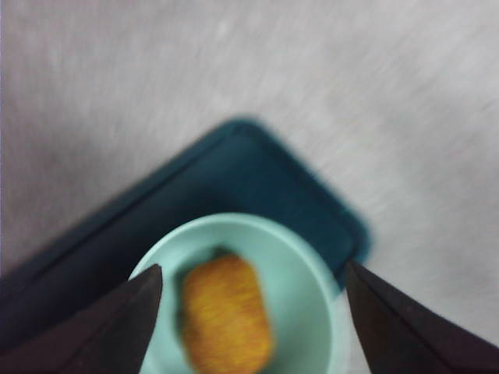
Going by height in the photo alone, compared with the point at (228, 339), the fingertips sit higher.
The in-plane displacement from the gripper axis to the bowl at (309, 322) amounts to 3.2 centimetres to the right and 8.3 centimetres down.
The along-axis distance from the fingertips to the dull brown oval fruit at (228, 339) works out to 5.6 centimetres.
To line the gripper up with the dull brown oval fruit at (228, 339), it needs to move 1.7 centimetres to the left.
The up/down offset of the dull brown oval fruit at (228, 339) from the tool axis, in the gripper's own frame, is 8.3 centimetres down.
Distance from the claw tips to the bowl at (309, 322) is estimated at 11.3 centimetres.
